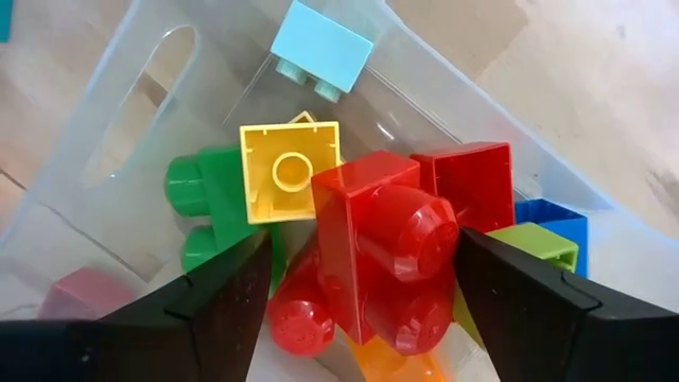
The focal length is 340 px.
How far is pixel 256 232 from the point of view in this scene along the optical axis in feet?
0.332

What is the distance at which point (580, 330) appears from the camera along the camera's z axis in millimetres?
58

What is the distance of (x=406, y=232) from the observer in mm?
87

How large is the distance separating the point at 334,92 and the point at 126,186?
116 mm

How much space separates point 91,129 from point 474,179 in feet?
0.568

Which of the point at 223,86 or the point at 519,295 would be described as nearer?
the point at 519,295

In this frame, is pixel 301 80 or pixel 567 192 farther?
pixel 567 192

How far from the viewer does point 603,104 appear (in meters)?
0.156

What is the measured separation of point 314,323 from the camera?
126 millimetres

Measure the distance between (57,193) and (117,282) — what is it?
0.176 ft

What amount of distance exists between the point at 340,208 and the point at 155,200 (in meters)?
0.117

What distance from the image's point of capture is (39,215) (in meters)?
0.173

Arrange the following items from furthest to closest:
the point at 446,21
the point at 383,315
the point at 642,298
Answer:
1. the point at 642,298
2. the point at 446,21
3. the point at 383,315

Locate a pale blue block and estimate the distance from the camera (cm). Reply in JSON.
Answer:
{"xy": [321, 48], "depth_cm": 12.0}

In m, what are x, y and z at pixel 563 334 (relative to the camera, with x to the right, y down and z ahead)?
(0.041, 0.026, 0.062)

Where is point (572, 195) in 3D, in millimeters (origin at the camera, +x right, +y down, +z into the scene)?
(113, 2, 165)

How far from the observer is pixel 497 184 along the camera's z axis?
11.9cm

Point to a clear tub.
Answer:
[117,138]

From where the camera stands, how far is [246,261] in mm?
81
